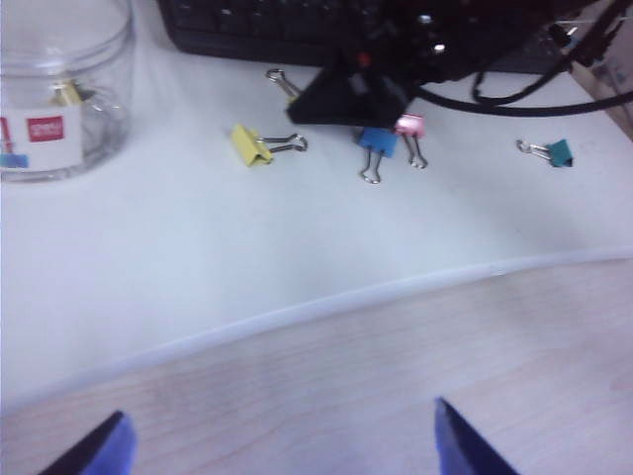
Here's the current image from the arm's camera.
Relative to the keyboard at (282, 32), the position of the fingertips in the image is lower.
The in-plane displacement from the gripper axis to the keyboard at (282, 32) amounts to 1.0 inches to the left and 2.0 inches up.
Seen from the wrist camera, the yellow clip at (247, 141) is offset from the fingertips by 1.5 inches to the left.
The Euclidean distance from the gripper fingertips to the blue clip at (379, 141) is 9.8 inches.
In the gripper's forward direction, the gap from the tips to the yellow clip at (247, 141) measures 7.8 inches.
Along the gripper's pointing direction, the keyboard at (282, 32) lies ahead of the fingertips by 11.7 inches.
